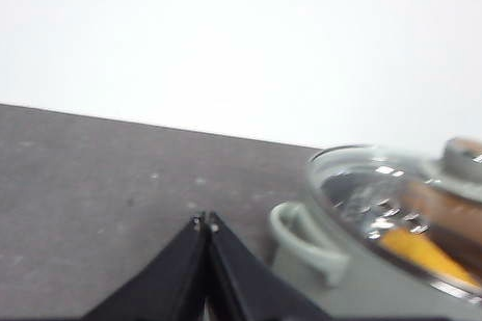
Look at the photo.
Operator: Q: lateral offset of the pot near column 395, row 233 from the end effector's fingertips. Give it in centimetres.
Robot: Right 19 cm
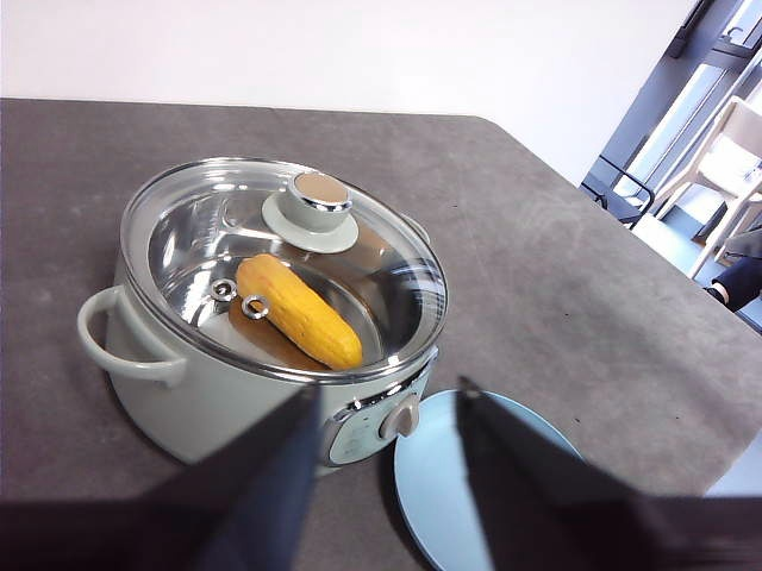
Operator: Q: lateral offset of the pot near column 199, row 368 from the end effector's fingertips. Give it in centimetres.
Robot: Left 11 cm
